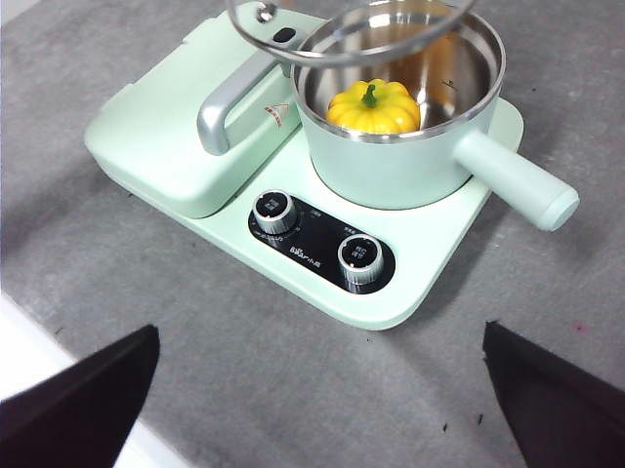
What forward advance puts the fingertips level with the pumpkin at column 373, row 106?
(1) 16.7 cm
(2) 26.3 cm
(2)

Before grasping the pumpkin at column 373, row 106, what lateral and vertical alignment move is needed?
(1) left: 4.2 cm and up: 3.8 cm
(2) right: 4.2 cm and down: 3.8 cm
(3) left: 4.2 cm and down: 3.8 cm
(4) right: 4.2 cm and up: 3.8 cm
(4)

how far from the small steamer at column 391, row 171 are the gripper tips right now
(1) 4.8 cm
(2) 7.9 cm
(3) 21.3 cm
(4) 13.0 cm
(3)

